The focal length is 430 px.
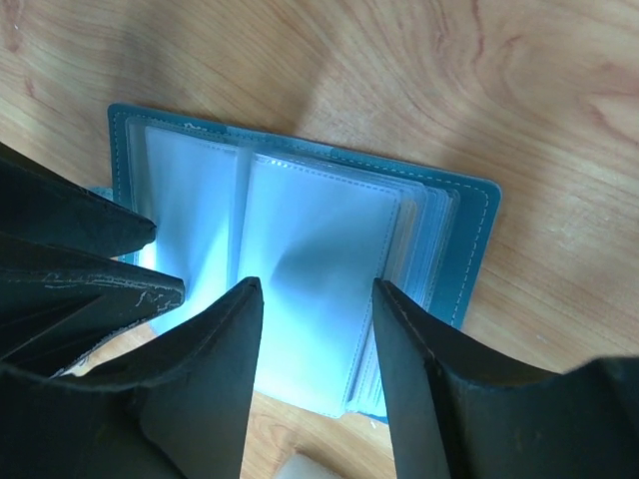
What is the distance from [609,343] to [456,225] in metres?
0.062

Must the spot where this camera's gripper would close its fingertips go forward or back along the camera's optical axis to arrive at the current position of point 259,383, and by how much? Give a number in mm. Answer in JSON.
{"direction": "forward", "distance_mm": 32}

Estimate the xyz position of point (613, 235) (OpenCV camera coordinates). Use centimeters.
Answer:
(8.9, -0.1, 12.8)

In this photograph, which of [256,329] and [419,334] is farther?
[256,329]

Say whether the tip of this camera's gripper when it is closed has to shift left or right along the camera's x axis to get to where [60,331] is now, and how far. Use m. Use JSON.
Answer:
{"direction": "left", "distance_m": 0.079}

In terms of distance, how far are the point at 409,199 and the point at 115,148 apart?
130 mm

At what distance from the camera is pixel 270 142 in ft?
0.525

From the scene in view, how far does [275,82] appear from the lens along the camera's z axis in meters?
0.155

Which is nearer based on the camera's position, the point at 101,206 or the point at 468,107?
the point at 468,107

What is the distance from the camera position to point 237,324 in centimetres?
10.7

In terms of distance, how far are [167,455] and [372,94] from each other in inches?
4.74

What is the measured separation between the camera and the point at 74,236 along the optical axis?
0.168m

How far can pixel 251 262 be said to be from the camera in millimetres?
165

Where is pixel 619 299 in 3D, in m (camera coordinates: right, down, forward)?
(0.094, 0.019, 0.132)

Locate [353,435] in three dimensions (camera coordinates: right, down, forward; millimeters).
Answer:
(15, 87, 191)

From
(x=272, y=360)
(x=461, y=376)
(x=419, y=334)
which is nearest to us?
(x=461, y=376)

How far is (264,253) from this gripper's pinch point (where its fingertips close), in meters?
0.023

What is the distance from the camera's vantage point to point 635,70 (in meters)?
0.114

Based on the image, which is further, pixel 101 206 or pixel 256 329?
pixel 101 206

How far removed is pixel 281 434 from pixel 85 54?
196mm

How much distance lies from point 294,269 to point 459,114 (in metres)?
0.078

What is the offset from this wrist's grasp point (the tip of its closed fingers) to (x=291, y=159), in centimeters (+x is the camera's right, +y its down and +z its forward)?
(-0.5, -4.5, 0.1)

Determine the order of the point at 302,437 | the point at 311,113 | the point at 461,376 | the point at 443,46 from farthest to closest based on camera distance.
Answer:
the point at 302,437
the point at 311,113
the point at 443,46
the point at 461,376

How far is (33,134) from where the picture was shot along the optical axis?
21.3cm

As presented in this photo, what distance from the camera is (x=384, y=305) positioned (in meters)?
0.126

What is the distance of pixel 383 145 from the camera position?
5.77 inches

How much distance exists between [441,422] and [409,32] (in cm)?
11.4
